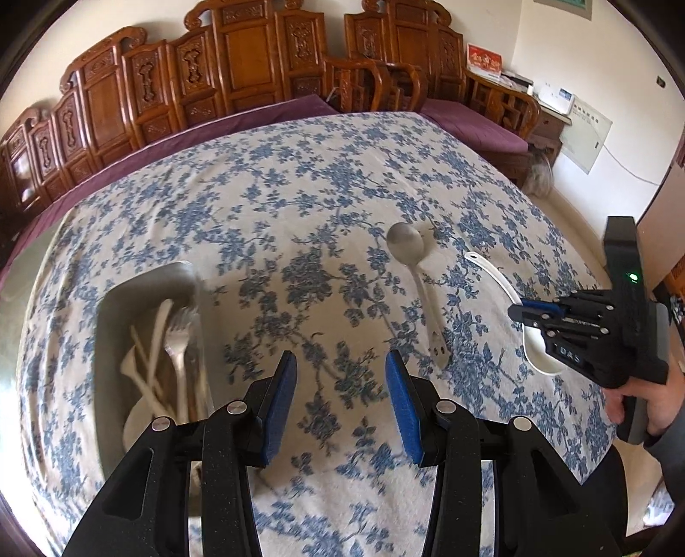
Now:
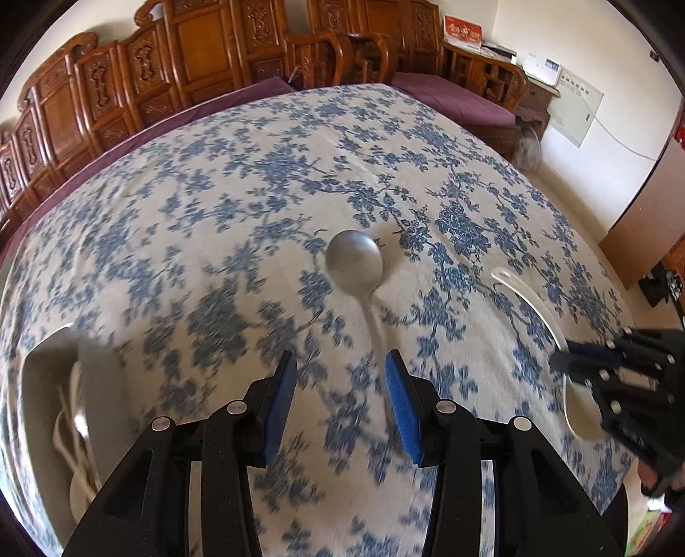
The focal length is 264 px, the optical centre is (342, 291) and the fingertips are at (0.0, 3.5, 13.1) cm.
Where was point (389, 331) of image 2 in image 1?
[429, 287]
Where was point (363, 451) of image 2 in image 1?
[415, 361]
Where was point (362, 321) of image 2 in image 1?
[412, 280]
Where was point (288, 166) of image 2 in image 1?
[349, 175]
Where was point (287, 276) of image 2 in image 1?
[358, 249]
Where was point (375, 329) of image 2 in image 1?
[420, 285]
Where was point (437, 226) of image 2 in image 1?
[458, 227]
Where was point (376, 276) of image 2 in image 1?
[420, 253]
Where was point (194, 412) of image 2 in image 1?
[287, 335]
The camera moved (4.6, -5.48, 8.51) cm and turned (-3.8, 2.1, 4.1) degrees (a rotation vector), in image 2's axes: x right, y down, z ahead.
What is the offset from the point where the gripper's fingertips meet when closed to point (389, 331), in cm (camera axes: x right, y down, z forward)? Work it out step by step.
Same point in image 1: (429, 287)
Lens distortion: small
With the camera's turn undone = (429, 287) rotated by (3.8, -2.1, -4.1) degrees = (418, 264)
Disparity in y = 264 - 331 = -67 px
Pixels from centre = 264 - 291 = -27 px
Depth = (focal length × move down - pixels from centre × move ahead) / disparity = (264 × (-5.48) - (-27) × 8.51) / (-67) = (-1446.72 - (-229.77)) / (-67) = -1216.95 / (-67) = 18.2 cm
Right of the camera ≈ 3.4 cm
Down from the camera ≈ 2.8 cm
Offset = (right, down, depth) - fingertips = (3.4, 2.8, 18.2) - (0.0, 3.5, 13.1) = (3.4, -0.7, 5.1) cm
Between the fingers? no
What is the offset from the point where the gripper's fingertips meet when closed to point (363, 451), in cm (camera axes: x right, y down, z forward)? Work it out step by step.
Same point in image 1: (415, 361)
Lens distortion: too large to triangulate
Depth by eye ≈ 13.9 cm
Right of the camera ≈ 1.3 cm
Down from the camera ≈ 9.7 cm
Offset = (right, down, depth) - fingertips = (1.3, 9.7, 13.9) - (0.0, 3.5, 13.1) = (1.3, 6.2, 0.8) cm
Between the fingers? no
